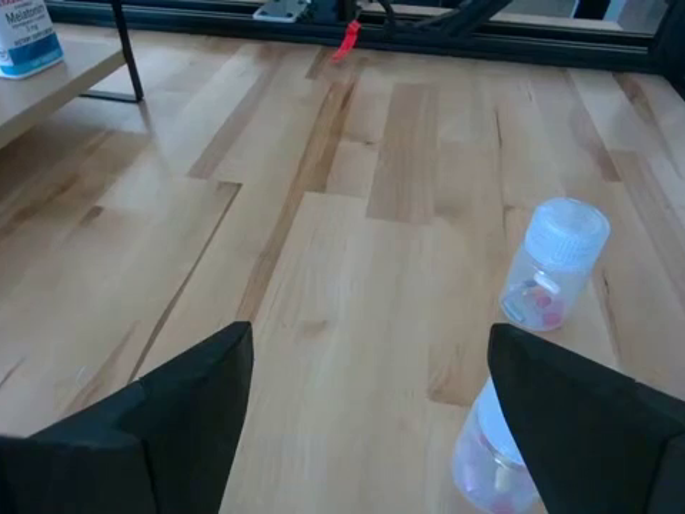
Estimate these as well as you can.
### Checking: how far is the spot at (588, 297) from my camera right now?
0.314 metres

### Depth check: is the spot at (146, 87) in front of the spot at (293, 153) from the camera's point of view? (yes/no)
no

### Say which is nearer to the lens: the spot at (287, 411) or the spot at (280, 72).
the spot at (287, 411)

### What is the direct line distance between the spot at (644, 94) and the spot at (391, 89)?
0.301 metres

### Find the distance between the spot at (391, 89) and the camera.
0.532 metres

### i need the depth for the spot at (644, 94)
0.551 metres

